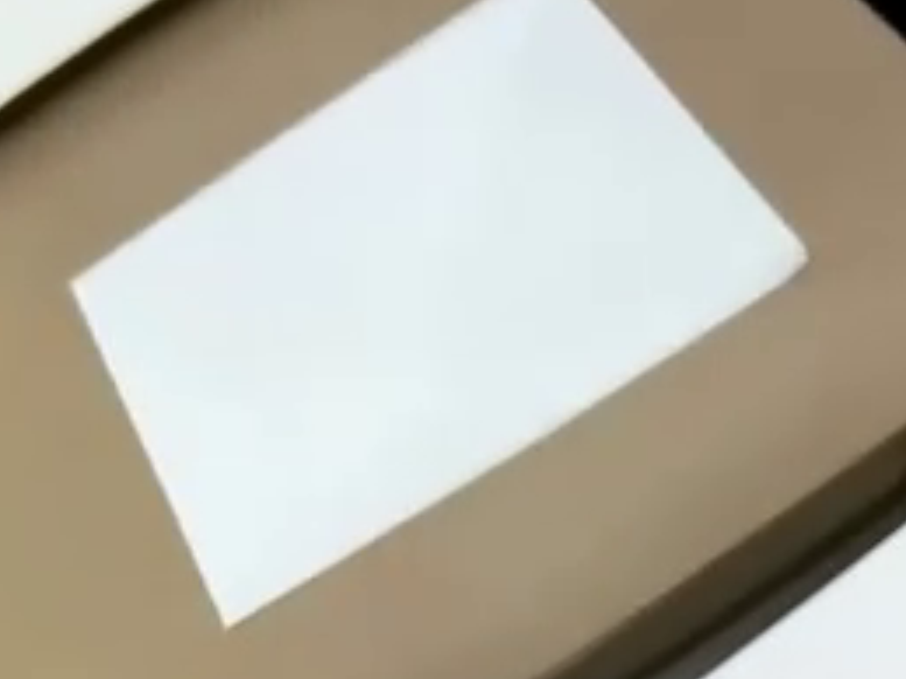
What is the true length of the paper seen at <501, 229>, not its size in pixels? 11.7 inches.
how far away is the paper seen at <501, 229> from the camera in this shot 22.4 inches.
